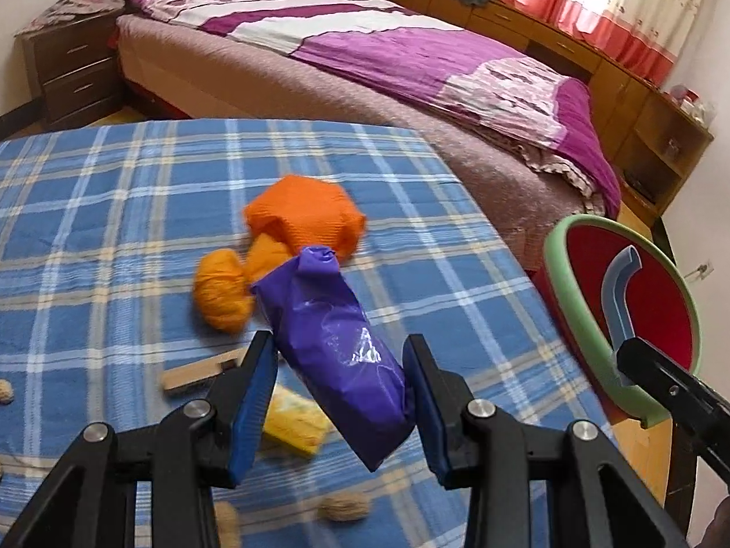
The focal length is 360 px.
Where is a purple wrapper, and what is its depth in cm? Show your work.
Position in the image: (320, 328)
Opposite edges: (302, 380), (377, 337)
Span in pixels = √((377 - 302)² + (380 - 337)²) = 86 px
Physical span ≈ 2.7 cm
Depth = focal length × physical span / span in pixels = 360 × 2.7 / 86 = 11.3 cm
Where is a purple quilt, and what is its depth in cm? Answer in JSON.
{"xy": [305, 21], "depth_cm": 107.7}
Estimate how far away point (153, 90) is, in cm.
117.6
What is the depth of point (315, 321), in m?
0.110
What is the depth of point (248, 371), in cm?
9.5
